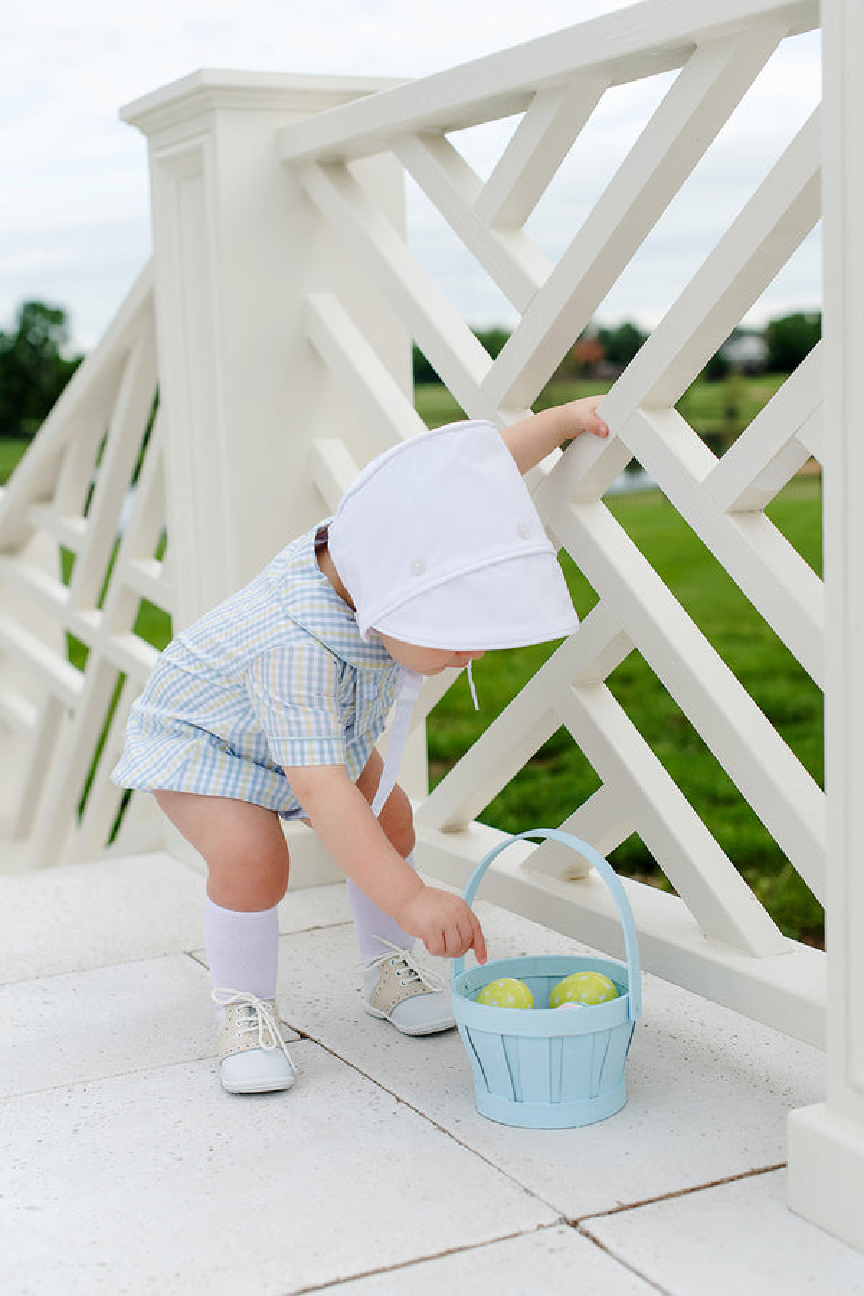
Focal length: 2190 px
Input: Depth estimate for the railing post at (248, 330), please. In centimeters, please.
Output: 259.3 cm
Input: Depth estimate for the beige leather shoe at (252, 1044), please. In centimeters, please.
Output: 207.0 cm
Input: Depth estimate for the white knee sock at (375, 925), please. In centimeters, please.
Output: 226.6 cm
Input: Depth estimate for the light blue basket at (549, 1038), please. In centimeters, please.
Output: 191.6 cm
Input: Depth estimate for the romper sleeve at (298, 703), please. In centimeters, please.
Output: 204.7 cm
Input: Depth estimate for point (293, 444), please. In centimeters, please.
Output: 263.4 cm
